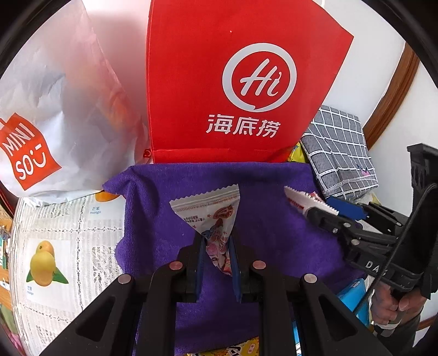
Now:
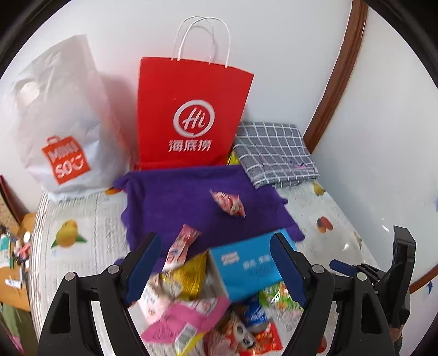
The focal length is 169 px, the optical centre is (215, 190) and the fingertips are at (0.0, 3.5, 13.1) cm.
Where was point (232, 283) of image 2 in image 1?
out of view
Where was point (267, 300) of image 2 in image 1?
out of view
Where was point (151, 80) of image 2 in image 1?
out of view
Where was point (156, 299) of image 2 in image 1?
out of view
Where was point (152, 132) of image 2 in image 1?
[176, 94]
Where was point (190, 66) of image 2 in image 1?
out of view
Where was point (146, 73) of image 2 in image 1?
out of view
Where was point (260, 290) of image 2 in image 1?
out of view
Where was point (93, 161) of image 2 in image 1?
[60, 152]
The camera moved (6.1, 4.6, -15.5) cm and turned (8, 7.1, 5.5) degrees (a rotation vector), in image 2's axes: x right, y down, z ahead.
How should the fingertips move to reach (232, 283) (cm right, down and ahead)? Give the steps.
Match in image 1: out of view, so can't triangulate
Depth by eye ≈ 20.4 cm
Right of the camera ≈ 2.3 cm
Down from the camera ≈ 12.8 cm
From the fingertips = (right, down, depth) − fingertips = (2.3, 12.8, 20.4) − (0.0, 3.5, 13.1) = (2.3, 9.3, 7.3) cm
If I closed now, would that point be between the fingertips? no
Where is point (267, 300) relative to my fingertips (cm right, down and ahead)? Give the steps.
Match in image 1: out of view, so can't triangulate
Depth by eye ≈ 20.7 cm
Right of the camera ≈ 7.8 cm
Down from the camera ≈ 16.8 cm
From the fingertips = (right, down, depth) − fingertips = (7.8, 16.8, 20.7) − (0.0, 3.5, 13.1) = (7.8, 13.3, 7.6) cm
If I closed now, would that point be between the fingertips? no
